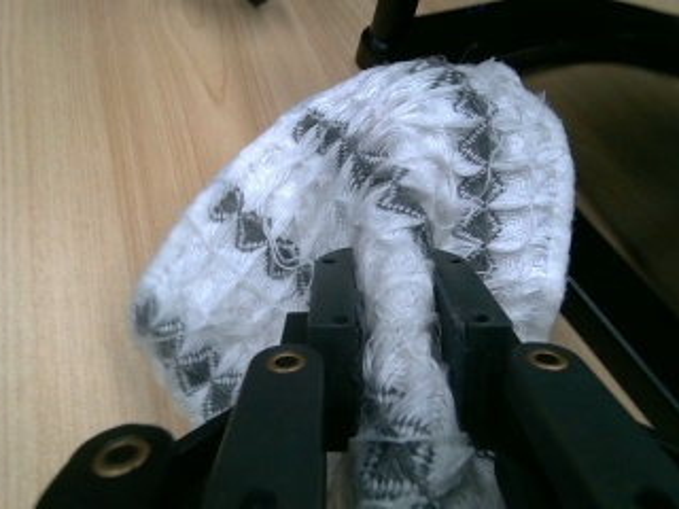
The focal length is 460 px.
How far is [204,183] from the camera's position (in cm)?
16.3

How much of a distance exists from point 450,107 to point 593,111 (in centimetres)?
14.6

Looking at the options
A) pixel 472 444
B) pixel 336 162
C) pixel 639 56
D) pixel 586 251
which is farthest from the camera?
pixel 639 56

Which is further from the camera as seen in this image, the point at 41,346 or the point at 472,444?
the point at 41,346

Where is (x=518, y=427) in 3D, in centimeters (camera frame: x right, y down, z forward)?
(2.5, 2.4, 6.3)

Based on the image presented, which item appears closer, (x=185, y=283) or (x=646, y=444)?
(x=646, y=444)

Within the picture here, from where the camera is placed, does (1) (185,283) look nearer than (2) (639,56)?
Yes

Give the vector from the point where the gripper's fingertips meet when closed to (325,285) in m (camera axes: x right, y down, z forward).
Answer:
(-0.014, -0.001, -0.024)

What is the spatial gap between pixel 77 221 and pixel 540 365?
14.1 centimetres

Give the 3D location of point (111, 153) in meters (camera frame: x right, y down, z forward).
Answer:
(-0.080, -0.035, 0.163)

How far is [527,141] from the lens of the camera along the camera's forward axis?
12.1 centimetres

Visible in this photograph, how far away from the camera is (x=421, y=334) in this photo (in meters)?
0.085

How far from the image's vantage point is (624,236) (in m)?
0.182

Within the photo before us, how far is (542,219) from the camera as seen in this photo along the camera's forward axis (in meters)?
0.113

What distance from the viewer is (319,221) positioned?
0.394 ft

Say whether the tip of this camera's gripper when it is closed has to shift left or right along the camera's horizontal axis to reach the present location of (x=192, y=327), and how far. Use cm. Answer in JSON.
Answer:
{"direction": "left", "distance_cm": 4.4}

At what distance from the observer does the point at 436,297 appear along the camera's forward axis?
0.295 feet

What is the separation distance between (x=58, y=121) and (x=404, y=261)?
14.4cm

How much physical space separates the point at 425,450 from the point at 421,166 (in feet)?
0.208

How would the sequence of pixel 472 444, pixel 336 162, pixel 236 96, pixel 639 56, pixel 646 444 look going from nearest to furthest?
pixel 646 444 → pixel 472 444 → pixel 336 162 → pixel 236 96 → pixel 639 56

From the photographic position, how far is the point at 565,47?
0.248 metres

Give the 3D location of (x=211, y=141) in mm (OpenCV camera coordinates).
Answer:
(-48, -43, 173)

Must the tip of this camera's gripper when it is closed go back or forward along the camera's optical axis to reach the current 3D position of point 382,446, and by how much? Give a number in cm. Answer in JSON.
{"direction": "back", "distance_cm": 3.7}

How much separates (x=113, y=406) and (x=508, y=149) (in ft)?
0.403

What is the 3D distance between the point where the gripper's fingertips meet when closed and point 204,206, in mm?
51

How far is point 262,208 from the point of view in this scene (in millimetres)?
122

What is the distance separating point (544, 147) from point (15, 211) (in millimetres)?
159
